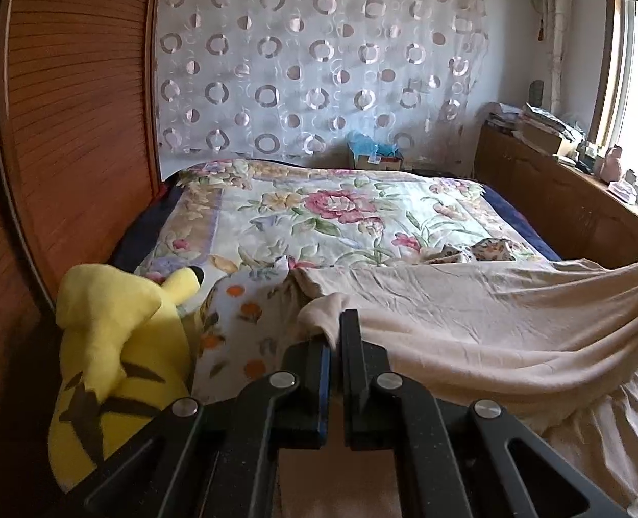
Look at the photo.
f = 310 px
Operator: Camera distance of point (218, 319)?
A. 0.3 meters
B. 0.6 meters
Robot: A
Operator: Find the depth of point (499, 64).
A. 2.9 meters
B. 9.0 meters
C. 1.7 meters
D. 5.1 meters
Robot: C
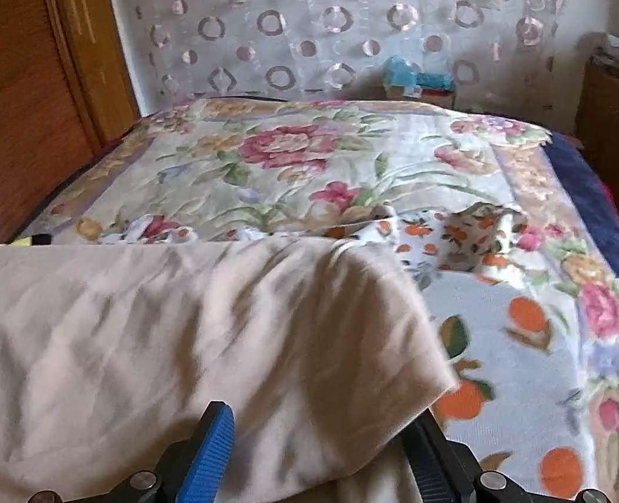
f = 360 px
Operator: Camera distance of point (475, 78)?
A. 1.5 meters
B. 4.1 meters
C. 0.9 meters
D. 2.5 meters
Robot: A
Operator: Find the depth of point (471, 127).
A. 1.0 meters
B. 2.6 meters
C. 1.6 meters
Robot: A
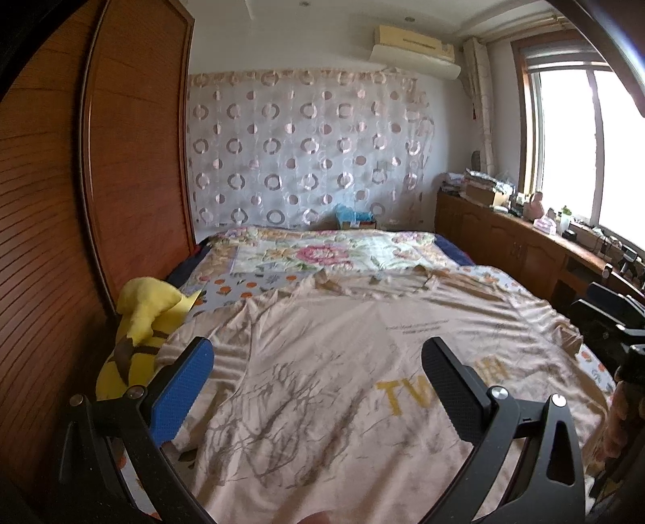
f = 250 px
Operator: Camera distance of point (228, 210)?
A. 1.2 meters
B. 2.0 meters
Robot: B
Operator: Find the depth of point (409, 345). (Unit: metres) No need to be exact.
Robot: 0.3 meters
